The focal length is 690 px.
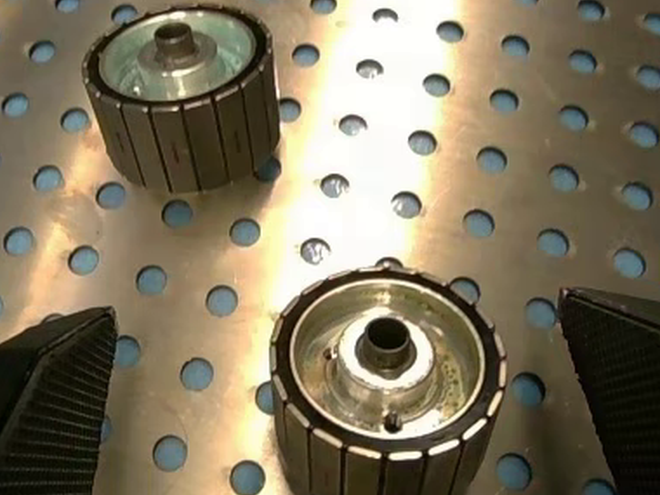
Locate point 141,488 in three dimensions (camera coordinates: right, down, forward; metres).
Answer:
(-0.032, 0.041, 0.115)

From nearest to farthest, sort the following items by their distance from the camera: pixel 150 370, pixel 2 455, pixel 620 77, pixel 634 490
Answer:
1. pixel 2 455
2. pixel 634 490
3. pixel 150 370
4. pixel 620 77

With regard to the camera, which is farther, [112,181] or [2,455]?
[112,181]

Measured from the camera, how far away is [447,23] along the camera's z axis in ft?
0.518

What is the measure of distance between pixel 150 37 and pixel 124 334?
0.186 ft

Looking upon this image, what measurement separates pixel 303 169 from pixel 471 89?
0.134ft

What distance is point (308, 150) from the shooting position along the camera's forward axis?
0.469 feet

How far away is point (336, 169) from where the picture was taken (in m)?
0.141

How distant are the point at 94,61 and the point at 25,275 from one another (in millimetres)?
44

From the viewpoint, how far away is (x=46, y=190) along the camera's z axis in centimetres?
13.9

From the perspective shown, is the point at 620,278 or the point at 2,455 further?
the point at 620,278

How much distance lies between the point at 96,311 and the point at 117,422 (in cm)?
2.9

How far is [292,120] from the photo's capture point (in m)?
0.146

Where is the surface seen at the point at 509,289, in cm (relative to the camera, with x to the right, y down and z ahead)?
(3.3, 0.8, 13.1)

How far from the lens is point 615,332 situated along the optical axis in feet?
0.312

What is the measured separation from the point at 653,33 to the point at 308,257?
3.71 inches

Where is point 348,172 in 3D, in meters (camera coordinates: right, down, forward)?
(0.004, -0.015, 0.141)

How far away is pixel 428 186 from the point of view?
140mm

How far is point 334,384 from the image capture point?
100 mm

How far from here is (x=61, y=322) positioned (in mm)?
94

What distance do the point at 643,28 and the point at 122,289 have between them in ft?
0.418

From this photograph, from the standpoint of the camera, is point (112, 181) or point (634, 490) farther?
point (112, 181)

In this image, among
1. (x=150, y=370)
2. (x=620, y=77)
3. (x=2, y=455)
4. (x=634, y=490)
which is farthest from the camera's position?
(x=620, y=77)
